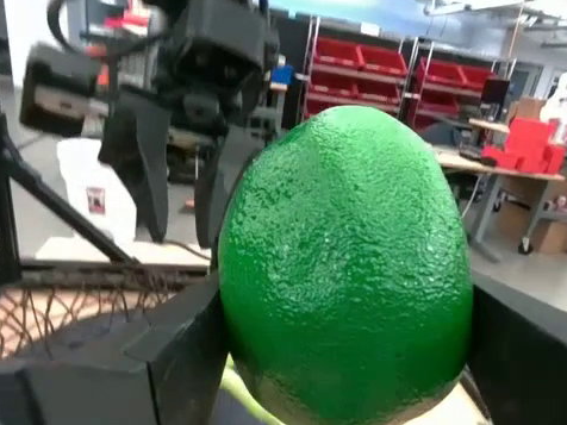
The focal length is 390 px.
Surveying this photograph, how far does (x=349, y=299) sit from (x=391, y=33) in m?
4.979

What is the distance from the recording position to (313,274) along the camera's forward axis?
7.6cm

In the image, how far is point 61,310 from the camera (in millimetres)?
623

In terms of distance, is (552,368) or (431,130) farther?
(431,130)

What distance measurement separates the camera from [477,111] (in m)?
4.419

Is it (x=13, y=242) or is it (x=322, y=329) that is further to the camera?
(x=13, y=242)

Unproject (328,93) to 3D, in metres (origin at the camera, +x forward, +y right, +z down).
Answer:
(4.315, 0.507, -1.334)

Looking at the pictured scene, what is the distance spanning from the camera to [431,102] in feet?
14.929

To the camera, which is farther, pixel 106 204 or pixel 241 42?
pixel 106 204

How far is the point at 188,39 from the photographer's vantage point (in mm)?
224

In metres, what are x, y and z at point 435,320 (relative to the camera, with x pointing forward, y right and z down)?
(0.076, 0.031, 0.022)

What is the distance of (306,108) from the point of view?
4356 millimetres

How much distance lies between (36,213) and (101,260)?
2222mm

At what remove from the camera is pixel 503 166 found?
107.00 inches

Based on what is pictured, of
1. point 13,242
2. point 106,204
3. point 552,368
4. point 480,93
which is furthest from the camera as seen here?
point 480,93

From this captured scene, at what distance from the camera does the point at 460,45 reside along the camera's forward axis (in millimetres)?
4883

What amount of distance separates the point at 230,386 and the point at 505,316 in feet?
1.045

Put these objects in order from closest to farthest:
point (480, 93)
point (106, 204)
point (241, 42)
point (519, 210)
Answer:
1. point (241, 42)
2. point (106, 204)
3. point (519, 210)
4. point (480, 93)

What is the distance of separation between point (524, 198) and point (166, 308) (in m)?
3.857

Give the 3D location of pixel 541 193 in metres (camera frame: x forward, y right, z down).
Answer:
(3.106, 2.160, -0.159)

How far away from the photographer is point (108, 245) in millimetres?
663

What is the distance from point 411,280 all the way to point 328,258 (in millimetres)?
17

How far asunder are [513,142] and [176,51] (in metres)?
3.090
